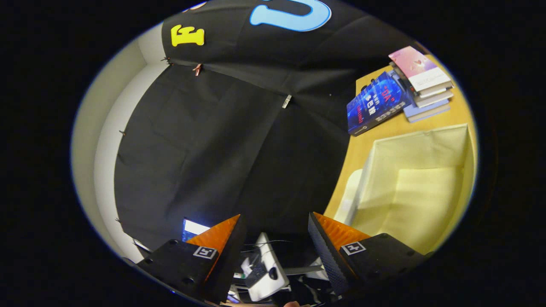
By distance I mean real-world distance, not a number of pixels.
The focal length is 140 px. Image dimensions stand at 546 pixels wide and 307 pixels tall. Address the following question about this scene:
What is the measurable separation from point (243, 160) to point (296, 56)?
0.753 metres

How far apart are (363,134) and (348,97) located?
1.623 ft

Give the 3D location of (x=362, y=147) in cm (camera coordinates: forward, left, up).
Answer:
(41.3, -29.1, 4.6)

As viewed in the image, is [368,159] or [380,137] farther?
[380,137]

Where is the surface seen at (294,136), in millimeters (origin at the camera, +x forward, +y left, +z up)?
(872, -114, 166)

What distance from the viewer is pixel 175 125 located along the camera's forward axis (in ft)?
2.342

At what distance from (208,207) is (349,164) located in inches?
31.58

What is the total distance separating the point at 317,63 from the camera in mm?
567

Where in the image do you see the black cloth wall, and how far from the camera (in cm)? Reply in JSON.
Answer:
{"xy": [204, 140], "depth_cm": 75.6}

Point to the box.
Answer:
[426,145]

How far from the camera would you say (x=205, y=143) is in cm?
75.5

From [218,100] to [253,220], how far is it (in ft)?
3.021

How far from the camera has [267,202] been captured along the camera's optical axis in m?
0.833

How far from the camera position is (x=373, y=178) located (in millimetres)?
194

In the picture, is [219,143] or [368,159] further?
[219,143]

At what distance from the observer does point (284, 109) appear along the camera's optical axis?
2.862 feet

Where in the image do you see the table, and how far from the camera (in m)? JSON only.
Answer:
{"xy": [366, 145], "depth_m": 0.395}

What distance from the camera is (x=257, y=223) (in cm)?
81.4

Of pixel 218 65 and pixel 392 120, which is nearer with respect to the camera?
pixel 392 120

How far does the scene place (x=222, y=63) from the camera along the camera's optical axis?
2.325ft
